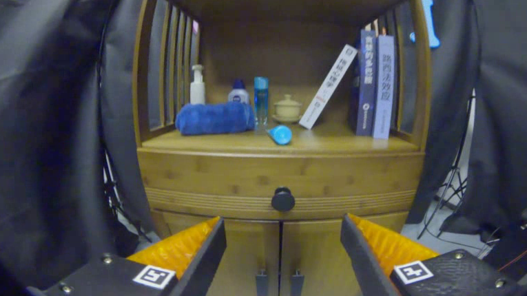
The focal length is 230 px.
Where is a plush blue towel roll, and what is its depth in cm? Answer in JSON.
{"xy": [204, 118], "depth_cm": 43.9}
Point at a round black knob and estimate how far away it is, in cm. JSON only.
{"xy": [283, 199], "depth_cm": 32.5}
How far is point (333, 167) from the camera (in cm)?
35.7
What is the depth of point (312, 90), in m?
0.69
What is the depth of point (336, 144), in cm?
40.5
